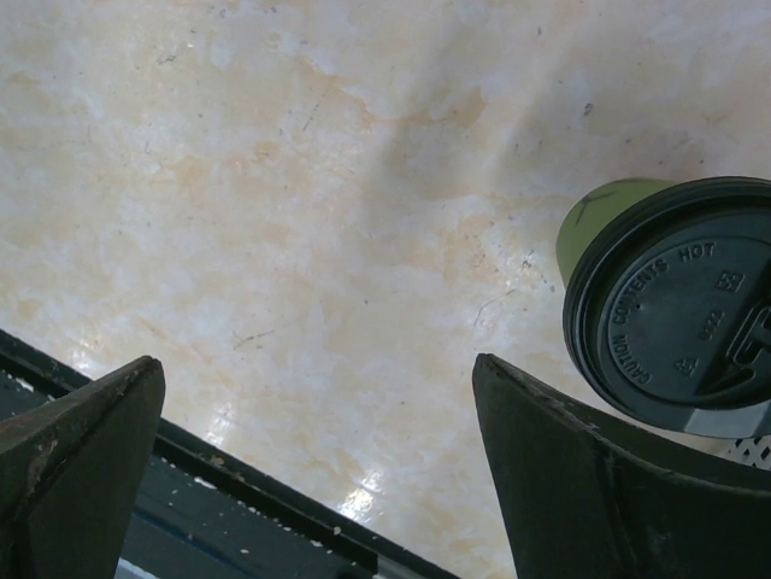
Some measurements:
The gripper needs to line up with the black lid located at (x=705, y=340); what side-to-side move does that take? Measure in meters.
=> right 0.126 meters
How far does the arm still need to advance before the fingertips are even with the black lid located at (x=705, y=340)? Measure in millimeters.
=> 16 millimeters
